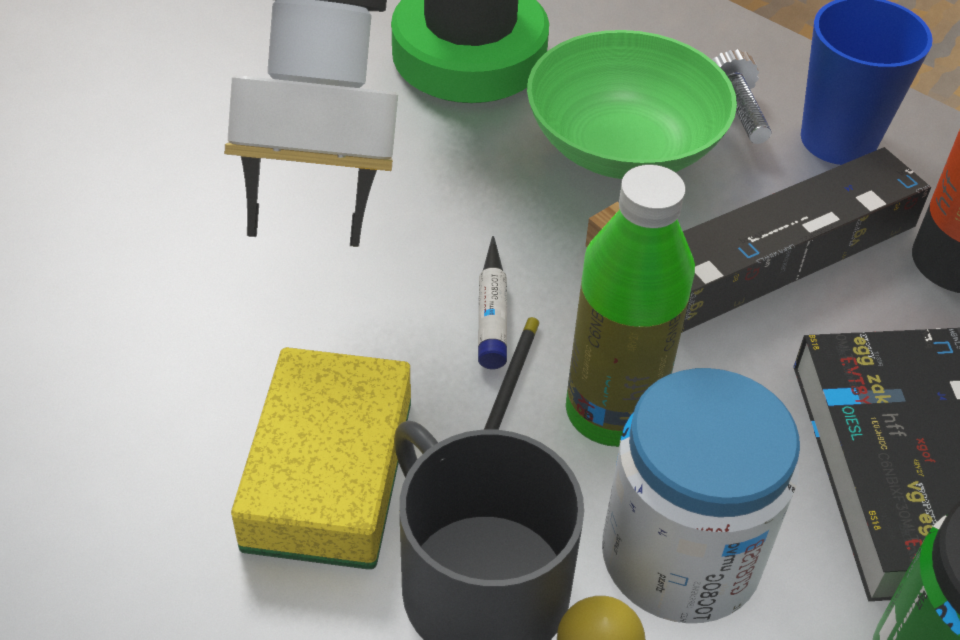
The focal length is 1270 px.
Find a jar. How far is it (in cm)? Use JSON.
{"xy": [699, 494], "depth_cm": 56.2}
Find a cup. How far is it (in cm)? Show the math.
Location: (855, 87)
Opposite edges: (808, 76), (908, 88)
Size in pixels = √((908 − 808)² + (88 − 76)²) = 101 px
Physical size ≈ 6.4 cm
Distance from the camera = focal length × physical size / size in pixels = 1270 × 6.4 / 101 = 80.5 cm
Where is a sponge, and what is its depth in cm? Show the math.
Location: (323, 459)
Opposite edges: (299, 560), (342, 354)
Size in pixels = √((342 − 299)² + (560 − 354)²) = 210 px
Physical size ≈ 11.6 cm
Distance from the camera = focal length × physical size / size in pixels = 1270 × 11.6 / 210 = 70.2 cm
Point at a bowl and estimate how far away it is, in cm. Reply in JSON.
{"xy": [630, 101], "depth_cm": 90.7}
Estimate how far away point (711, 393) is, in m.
0.599
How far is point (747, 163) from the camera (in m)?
0.876
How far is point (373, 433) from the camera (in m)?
0.670
